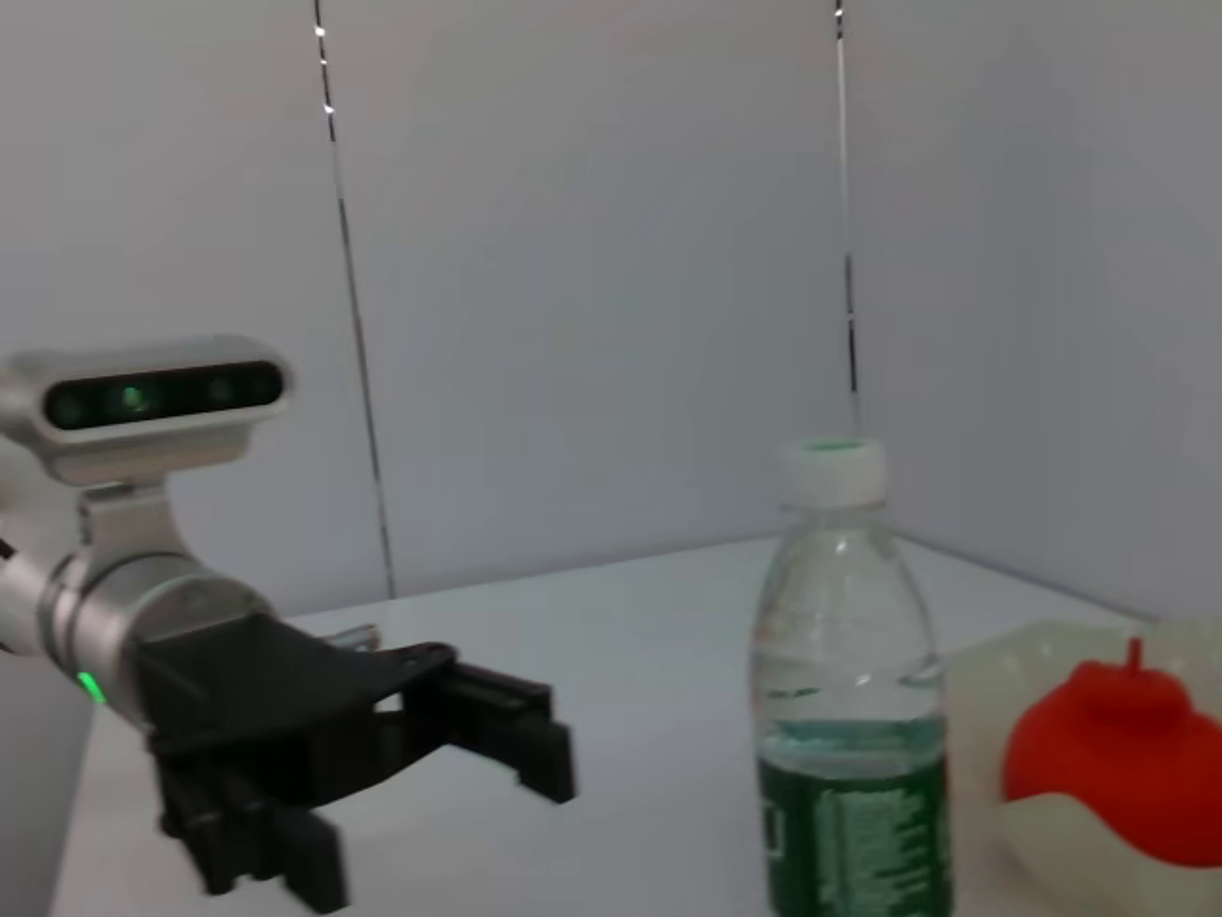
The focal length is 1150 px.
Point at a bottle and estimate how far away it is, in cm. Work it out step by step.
Location: (841, 709)
Endpoints: (750, 683), (943, 676)
Span in pixels = √((943 − 750)² + (683 − 676)²) = 193 px
Actual span ≈ 5.9 cm
Distance = focal length × actual span ÷ span in pixels = 1150 × 5.9 ÷ 193 = 35.2 cm
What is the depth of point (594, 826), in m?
0.50
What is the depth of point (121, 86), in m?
0.79
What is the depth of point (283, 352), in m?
0.84
